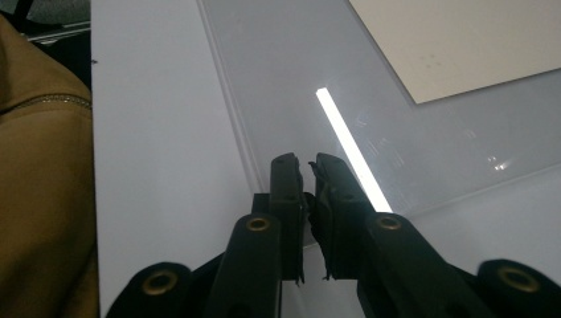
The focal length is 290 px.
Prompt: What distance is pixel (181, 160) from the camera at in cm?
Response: 12.9 centimeters

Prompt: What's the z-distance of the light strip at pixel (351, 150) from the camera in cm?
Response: 12.2 centimeters

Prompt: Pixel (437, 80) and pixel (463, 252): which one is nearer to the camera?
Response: pixel (463, 252)

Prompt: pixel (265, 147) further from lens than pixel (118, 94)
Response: no

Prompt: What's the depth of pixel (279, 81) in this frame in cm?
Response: 14.5 centimeters

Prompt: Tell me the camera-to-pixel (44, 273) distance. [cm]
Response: 13.7 centimeters

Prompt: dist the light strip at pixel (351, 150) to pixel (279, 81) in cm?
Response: 5.2 centimeters

